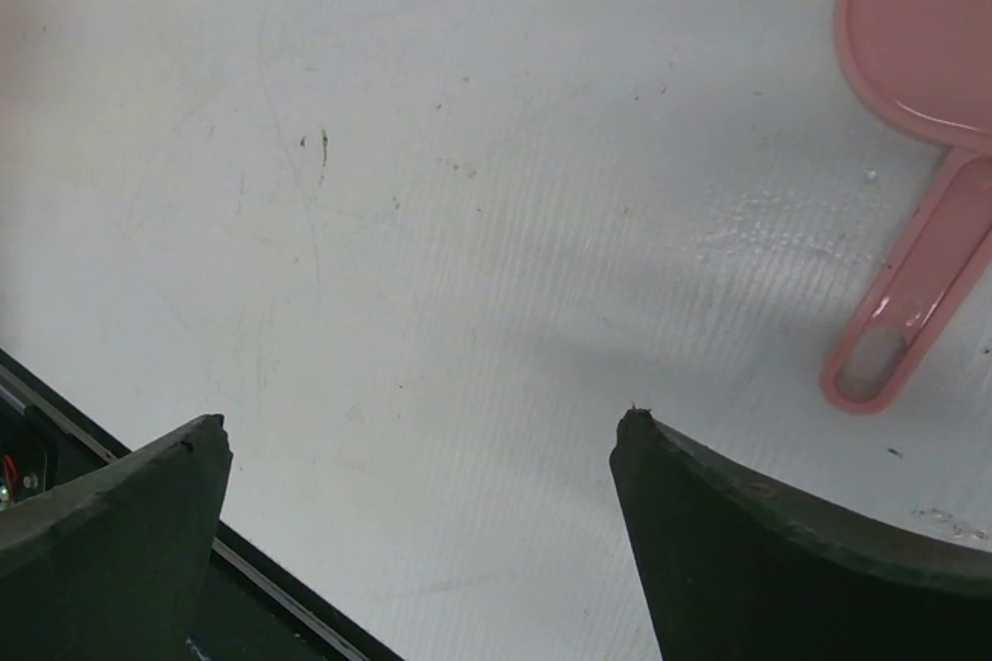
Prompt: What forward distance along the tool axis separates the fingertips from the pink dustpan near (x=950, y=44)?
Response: 9.9 centimetres

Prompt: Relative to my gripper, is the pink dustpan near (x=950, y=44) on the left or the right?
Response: right

